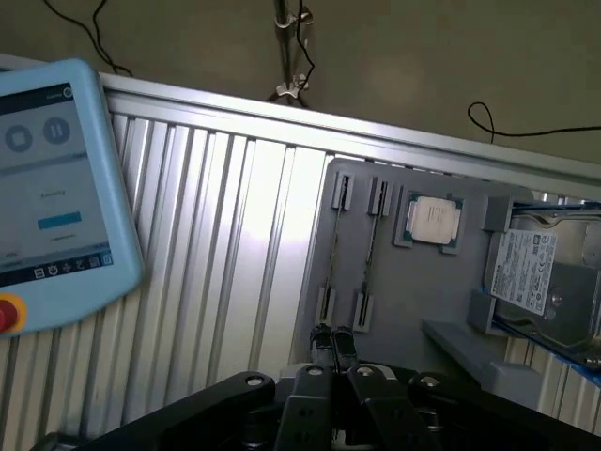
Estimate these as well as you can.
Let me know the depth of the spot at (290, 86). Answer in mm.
826 millimetres
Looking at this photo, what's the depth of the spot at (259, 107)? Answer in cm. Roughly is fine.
36 centimetres
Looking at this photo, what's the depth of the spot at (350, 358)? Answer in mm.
125 millimetres
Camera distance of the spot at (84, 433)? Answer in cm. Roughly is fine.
37 centimetres
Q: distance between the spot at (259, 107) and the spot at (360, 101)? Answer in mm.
913 millimetres
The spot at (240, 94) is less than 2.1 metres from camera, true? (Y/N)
Y
